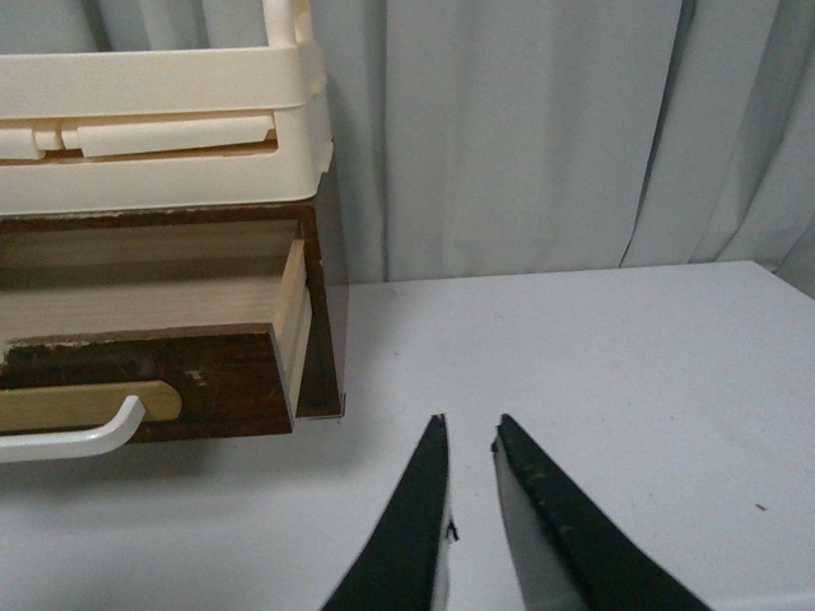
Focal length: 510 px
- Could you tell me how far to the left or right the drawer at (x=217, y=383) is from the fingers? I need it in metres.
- left: 0.116m
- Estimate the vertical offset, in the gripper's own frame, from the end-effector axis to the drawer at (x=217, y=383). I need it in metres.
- down: 0.109m
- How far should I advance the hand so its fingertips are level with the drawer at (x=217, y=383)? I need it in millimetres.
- 151mm
